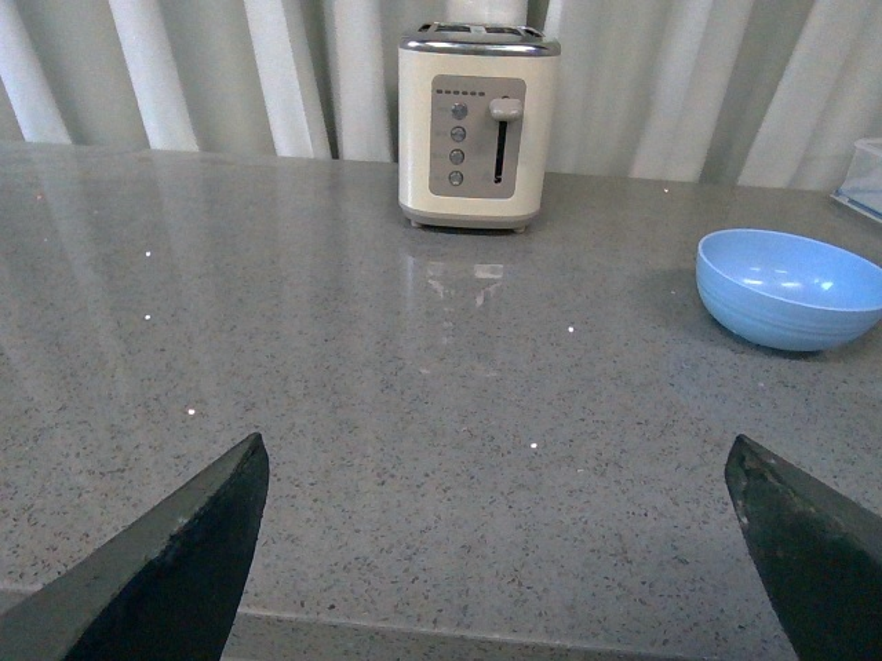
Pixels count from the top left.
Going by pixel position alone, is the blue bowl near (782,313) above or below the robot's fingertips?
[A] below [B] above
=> [B]
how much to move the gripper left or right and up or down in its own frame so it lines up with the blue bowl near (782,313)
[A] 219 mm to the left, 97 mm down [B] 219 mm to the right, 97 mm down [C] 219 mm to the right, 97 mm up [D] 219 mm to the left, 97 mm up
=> [B]
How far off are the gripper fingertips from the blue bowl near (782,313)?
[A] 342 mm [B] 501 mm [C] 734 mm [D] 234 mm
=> [A]
